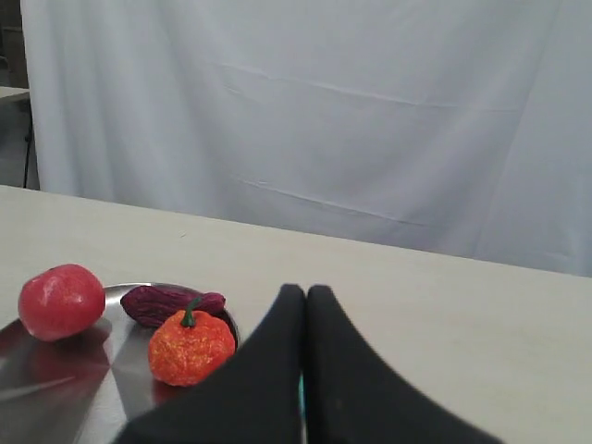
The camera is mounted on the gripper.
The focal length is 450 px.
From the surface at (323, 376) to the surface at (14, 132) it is 263 centimeters.
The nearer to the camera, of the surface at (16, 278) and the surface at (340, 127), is the surface at (16, 278).
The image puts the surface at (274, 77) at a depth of 107 centimeters.
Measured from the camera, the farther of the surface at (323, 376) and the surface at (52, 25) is the surface at (52, 25).
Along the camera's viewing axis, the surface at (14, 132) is 227 centimeters out.
